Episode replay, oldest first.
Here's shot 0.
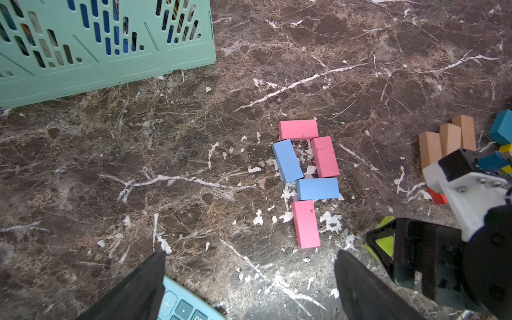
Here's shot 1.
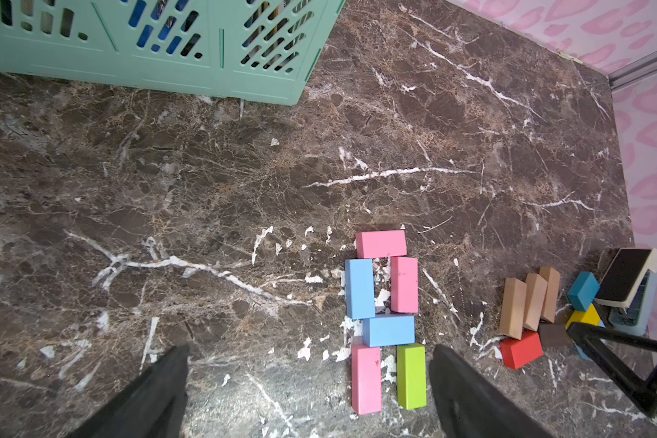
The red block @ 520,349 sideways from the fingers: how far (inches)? right by 11.3
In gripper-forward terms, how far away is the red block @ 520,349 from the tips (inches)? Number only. 6.6
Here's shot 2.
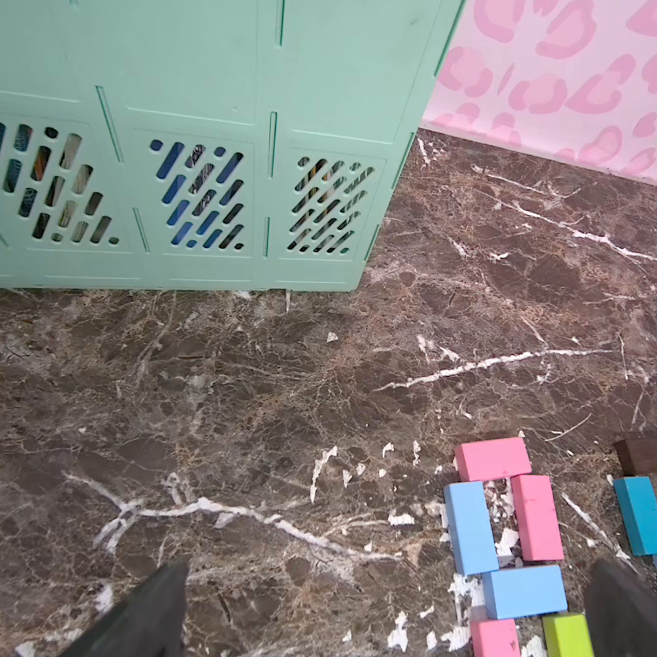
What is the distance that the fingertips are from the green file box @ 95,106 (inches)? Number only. 9.6
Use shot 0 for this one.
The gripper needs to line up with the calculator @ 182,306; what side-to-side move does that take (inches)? left by 3.3
